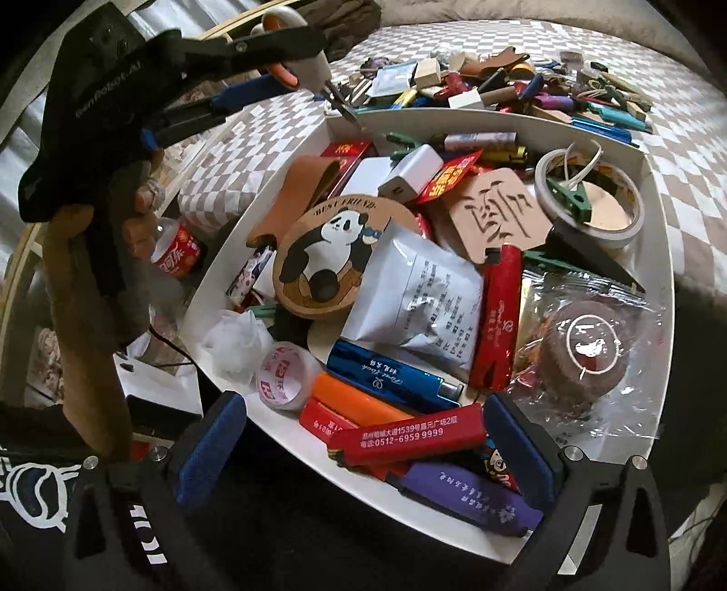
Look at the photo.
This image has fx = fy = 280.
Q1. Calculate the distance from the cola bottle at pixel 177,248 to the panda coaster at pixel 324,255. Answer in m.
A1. Approx. 0.461 m

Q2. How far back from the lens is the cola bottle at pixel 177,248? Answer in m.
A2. Approx. 0.462 m

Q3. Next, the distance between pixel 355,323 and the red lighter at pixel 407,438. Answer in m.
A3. Approx. 0.064 m

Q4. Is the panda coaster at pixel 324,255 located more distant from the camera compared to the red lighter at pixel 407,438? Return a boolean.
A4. True

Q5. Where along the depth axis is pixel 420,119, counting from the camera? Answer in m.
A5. Approx. 0.206 m

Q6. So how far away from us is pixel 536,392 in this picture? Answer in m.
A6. Approx. 0.117 m

